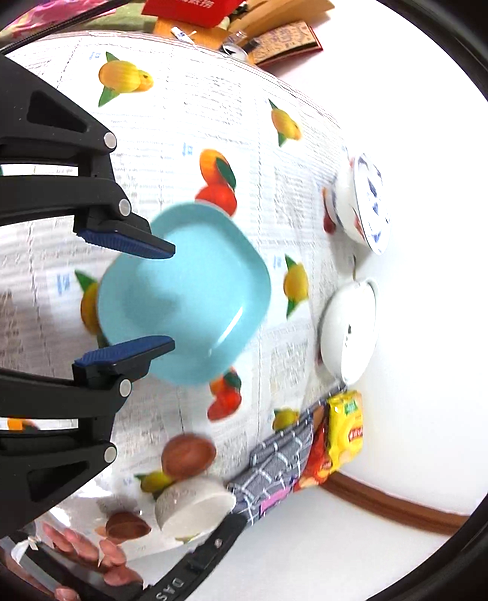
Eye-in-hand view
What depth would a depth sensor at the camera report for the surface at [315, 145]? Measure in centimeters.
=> Around 31.5cm
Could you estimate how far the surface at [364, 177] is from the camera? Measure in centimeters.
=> Around 33.8cm
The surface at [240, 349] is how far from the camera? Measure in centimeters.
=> Around 21.8cm
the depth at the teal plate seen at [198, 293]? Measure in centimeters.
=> Around 21.6cm
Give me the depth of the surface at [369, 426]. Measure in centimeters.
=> Around 44.6cm
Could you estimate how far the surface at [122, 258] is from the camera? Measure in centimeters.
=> Around 15.5cm
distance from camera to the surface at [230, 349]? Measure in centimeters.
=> Around 22.1cm
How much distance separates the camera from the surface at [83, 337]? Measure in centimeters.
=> Around 16.9cm
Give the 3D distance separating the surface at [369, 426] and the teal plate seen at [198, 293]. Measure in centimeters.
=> Around 57.4cm
